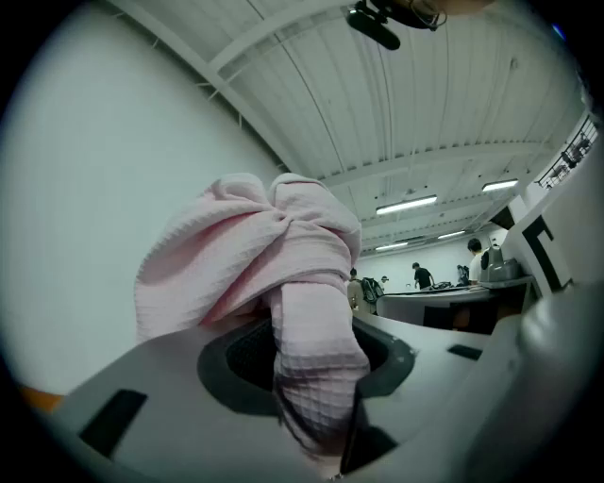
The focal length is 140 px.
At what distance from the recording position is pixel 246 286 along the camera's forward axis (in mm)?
85

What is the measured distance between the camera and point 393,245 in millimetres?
3566

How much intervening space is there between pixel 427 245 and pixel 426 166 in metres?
3.543

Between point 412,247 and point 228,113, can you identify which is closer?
point 228,113

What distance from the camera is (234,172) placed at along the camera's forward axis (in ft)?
2.954

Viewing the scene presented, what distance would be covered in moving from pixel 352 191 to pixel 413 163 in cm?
99.0

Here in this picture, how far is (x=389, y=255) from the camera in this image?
13.541ft

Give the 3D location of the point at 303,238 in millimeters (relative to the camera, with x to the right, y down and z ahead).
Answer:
(1, -1, 95)

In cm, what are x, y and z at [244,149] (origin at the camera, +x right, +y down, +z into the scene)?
(-46.4, -73.5, 100.8)

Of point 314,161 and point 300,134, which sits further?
point 314,161

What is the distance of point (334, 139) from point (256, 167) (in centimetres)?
89.2

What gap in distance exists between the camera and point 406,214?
2725mm

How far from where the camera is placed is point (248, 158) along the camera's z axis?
104.4cm

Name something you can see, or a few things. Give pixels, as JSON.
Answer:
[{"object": "wall", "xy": [86, 190]}]

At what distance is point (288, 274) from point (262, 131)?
1.404m

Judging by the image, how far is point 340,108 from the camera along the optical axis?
1001mm

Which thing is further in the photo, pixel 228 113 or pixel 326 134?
pixel 326 134

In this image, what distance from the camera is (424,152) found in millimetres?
1294
